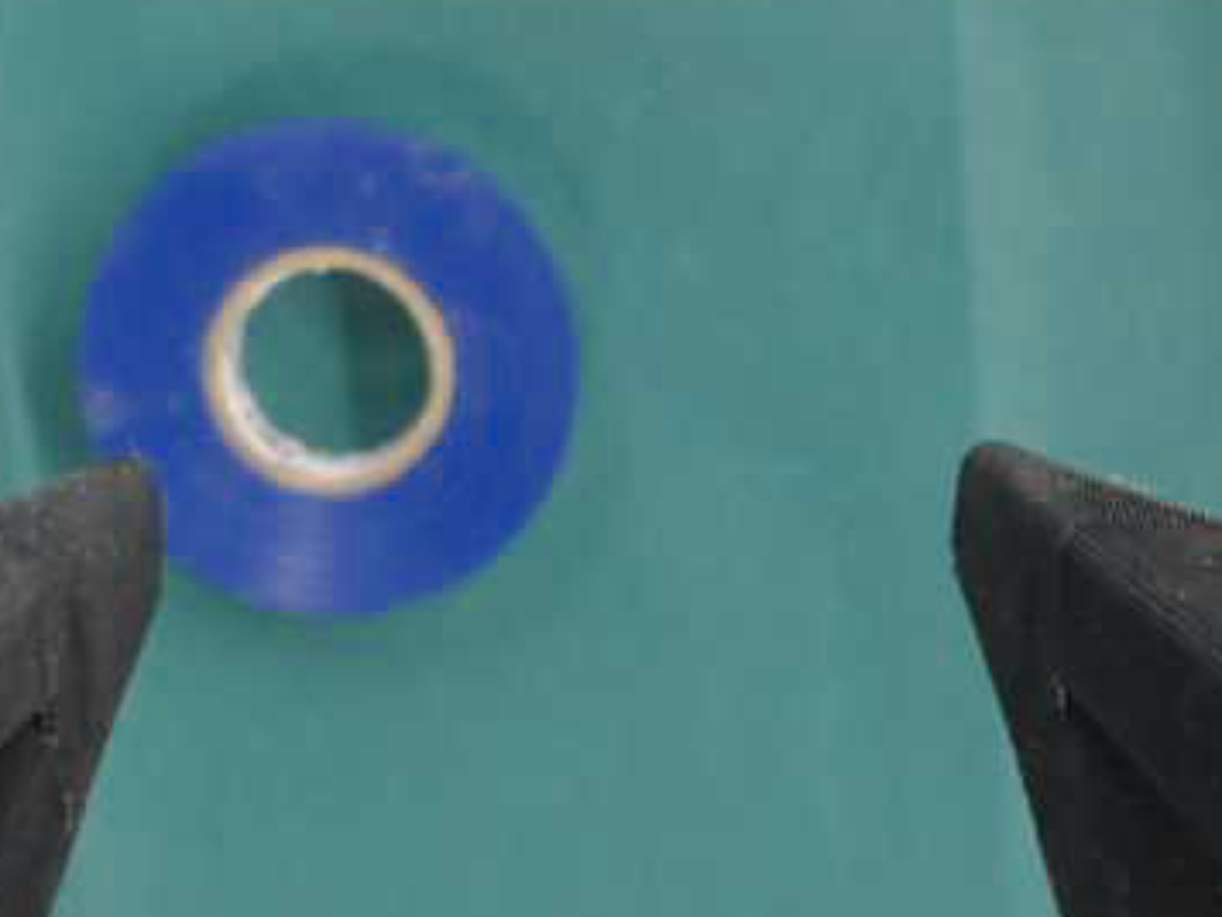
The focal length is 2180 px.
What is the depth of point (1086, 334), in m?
0.344
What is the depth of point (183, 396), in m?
0.329
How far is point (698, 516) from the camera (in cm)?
34.9
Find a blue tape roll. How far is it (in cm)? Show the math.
Position in the image: (396, 204)
Edge pixels: (193, 162), (473, 570)
Apparent size = √((473 - 193)² + (570 - 162)²) = 495 px
Physical size ≈ 7.4 cm
Depth = focal length · physical size / apparent size = 2180 · 7.4 / 495 = 32.6 cm
